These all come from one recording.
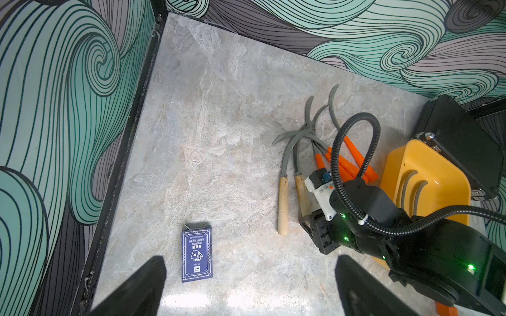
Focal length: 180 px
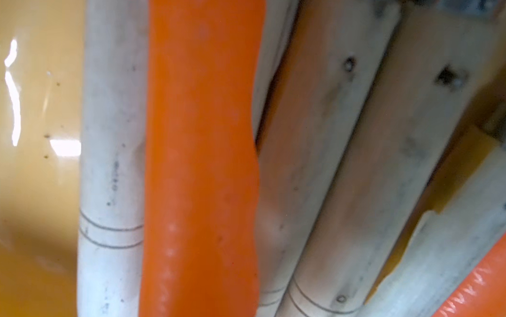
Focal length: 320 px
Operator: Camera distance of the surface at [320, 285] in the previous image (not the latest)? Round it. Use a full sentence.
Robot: The range from the camera to the surface at [320, 285] in the previous image (not the latest) is 43 cm.
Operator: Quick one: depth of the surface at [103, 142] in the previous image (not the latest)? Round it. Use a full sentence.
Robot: The camera is separated from the surface at [103, 142] in the previous image (not the latest) by 37 cm.
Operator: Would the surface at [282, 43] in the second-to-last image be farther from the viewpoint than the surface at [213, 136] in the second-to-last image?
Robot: yes
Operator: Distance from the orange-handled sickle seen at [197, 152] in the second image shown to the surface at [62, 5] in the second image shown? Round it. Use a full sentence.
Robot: Going straight from the surface at [62, 5] in the second image shown to the orange-handled sickle seen at [197, 152] in the second image shown covers 6 cm.
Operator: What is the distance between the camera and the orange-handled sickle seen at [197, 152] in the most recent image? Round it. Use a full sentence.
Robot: The orange-handled sickle seen at [197, 152] in the most recent image sits 6 cm from the camera.
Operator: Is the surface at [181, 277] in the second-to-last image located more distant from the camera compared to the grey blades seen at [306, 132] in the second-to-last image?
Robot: no
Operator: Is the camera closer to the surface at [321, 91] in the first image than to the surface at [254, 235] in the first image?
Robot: no
